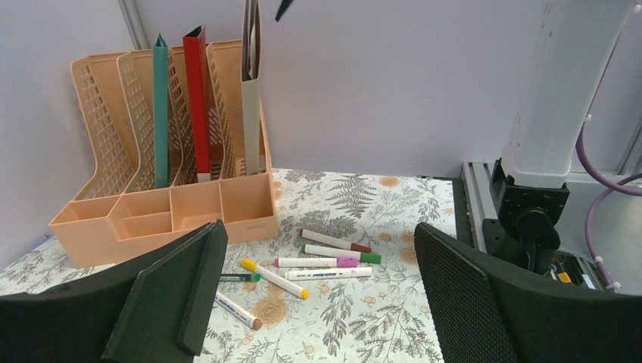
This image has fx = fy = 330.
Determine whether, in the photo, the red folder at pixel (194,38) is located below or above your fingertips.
above
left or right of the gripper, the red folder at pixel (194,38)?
left
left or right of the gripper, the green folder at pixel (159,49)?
left
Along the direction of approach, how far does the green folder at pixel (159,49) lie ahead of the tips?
357 mm
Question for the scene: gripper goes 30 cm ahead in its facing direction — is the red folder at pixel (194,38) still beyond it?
yes
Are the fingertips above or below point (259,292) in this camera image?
above
